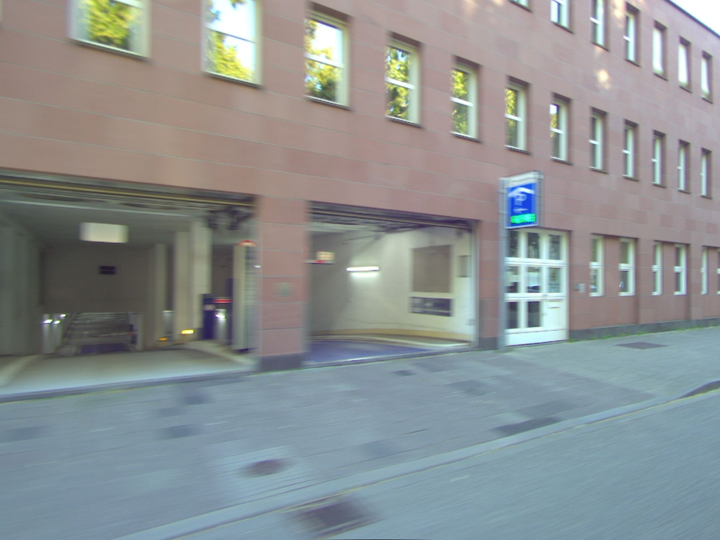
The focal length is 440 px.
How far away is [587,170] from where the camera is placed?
10.7m

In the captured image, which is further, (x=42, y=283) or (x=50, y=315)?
(x=50, y=315)

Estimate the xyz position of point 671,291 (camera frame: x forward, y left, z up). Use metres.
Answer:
(13.04, -9.46, -0.63)

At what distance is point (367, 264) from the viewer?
12.7 m

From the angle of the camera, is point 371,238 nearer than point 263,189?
No

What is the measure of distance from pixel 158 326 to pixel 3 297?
7.63 meters

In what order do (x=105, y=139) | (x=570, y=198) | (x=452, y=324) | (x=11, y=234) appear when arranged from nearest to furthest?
(x=105, y=139) → (x=452, y=324) → (x=570, y=198) → (x=11, y=234)

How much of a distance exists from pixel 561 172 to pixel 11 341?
49.7 ft

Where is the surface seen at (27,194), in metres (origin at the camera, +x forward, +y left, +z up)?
(8.57, 6.18, 1.35)

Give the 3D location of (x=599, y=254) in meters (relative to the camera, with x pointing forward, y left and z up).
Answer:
(11.18, -6.18, 0.39)

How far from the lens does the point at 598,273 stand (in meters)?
11.2

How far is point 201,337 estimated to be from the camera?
34.3 ft

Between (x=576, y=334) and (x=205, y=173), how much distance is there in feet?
29.0

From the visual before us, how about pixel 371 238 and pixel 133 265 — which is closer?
pixel 371 238

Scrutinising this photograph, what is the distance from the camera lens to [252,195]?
23.2 ft

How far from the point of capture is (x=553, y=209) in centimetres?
999

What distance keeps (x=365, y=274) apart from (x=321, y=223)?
6.33 feet

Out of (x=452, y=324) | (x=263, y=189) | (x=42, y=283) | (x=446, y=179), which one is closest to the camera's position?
(x=263, y=189)

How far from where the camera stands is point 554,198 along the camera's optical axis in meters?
9.98

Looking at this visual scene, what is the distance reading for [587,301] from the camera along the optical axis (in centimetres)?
1067

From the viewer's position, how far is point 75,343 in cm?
3127

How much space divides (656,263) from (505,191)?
733 cm

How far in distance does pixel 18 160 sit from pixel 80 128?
2.37 ft
